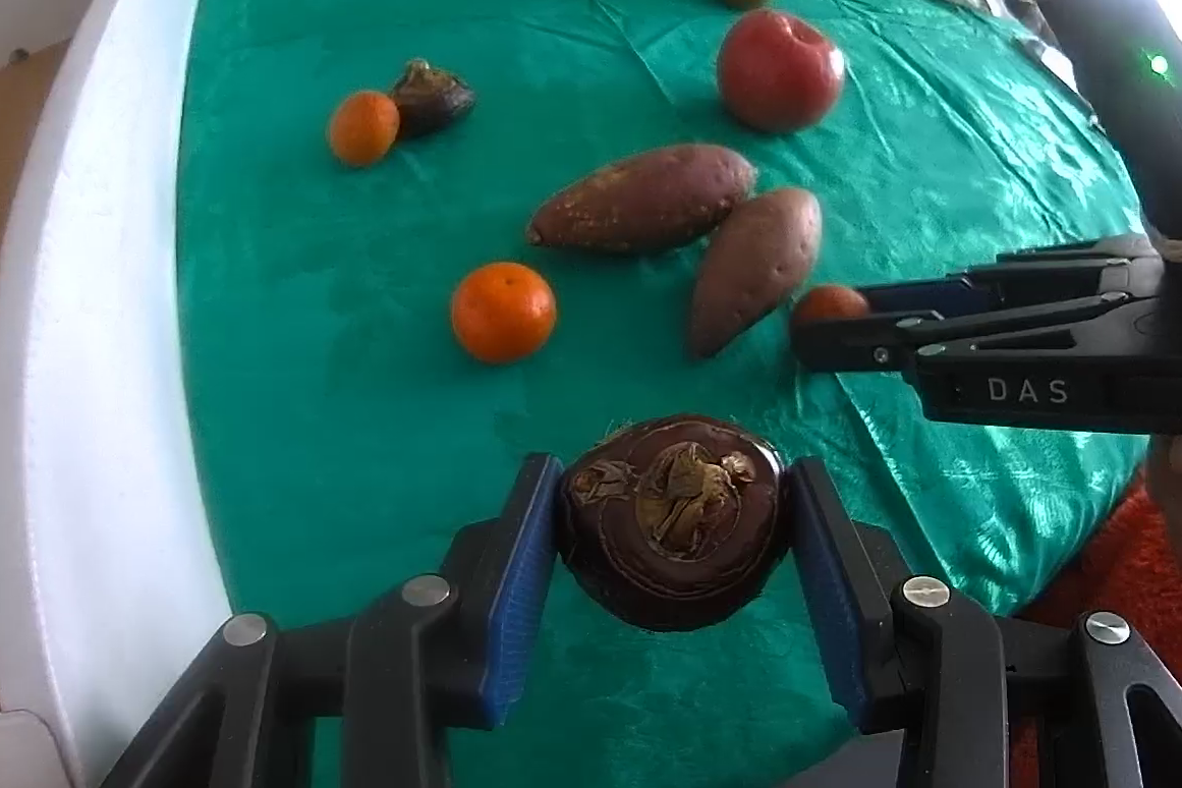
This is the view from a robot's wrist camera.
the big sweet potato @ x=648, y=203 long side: 0.093 meters
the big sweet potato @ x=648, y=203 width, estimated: 0.037 meters
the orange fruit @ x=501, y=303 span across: 0.034 meters
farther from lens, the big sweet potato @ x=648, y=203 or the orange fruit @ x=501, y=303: the big sweet potato
